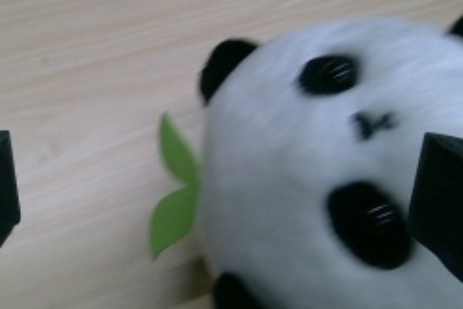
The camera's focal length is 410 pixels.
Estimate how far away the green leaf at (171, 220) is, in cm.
21.0
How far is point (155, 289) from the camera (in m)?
0.194
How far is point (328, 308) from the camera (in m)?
0.110
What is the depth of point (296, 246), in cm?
11.5
